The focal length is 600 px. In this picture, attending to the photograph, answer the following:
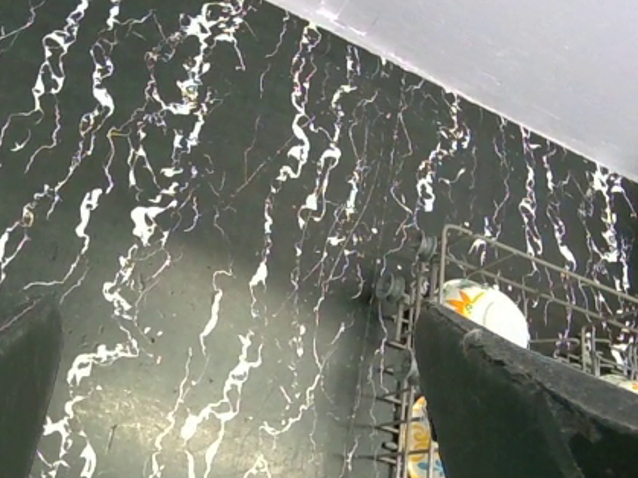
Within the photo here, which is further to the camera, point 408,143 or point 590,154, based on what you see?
point 590,154

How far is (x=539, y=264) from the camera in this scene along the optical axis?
715 millimetres

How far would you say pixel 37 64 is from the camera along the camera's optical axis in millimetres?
560

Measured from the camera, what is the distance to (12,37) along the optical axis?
21.97 inches

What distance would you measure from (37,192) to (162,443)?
0.249 m

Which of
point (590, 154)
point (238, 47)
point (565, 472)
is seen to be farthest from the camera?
point (590, 154)

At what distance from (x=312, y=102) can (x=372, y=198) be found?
0.438ft

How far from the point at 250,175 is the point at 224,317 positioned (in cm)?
15.9

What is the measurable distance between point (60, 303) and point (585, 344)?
0.607m

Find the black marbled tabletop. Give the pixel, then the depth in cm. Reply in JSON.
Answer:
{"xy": [192, 244], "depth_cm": 57.0}

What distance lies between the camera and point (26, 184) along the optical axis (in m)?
0.513

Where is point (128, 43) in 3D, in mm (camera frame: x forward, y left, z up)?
(620, 205, 211)

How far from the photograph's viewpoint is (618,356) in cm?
78.2

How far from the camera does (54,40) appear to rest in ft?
1.899

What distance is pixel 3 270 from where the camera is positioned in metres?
0.478

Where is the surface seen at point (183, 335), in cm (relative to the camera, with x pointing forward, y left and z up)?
(53.3, 12.3, -8.8)

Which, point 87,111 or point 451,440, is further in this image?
point 87,111

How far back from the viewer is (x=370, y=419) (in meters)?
0.592
